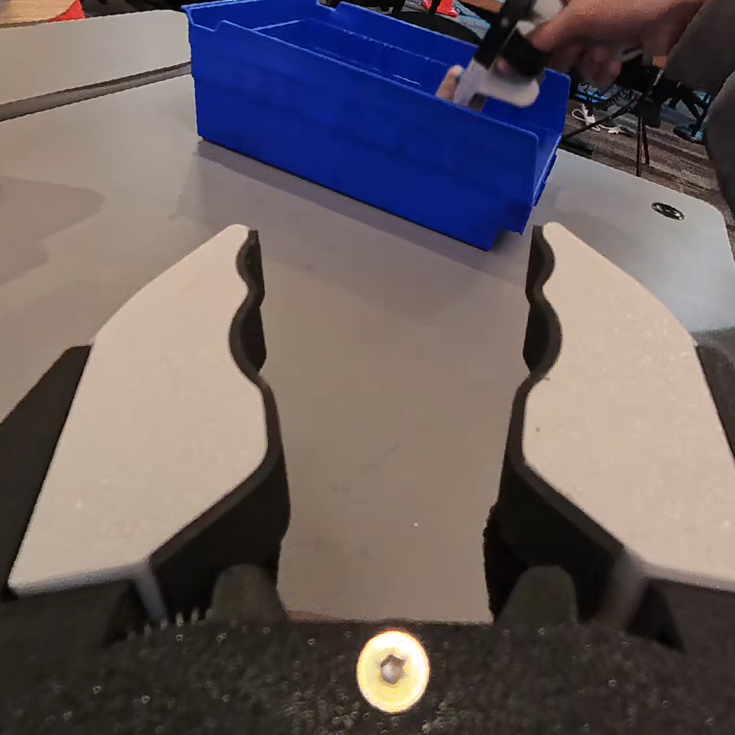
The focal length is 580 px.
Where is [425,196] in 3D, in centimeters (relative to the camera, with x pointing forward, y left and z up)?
(41.8, -4.6, 13.2)

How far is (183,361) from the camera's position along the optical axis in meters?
0.09

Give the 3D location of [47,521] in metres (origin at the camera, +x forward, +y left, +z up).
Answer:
(0.071, 0.035, -0.016)

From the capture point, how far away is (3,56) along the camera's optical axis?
1.685 ft

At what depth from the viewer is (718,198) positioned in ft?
8.76

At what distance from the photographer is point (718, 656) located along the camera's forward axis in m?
0.06

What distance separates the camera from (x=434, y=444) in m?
0.29

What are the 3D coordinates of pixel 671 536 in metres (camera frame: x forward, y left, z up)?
(0.066, -0.034, -0.018)

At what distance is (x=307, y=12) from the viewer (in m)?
0.54

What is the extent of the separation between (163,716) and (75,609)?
0.056 ft

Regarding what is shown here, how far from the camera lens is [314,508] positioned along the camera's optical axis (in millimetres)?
252

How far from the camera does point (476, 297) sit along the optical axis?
0.39 meters

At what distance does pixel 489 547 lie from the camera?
0.26 meters

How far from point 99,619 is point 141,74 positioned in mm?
618
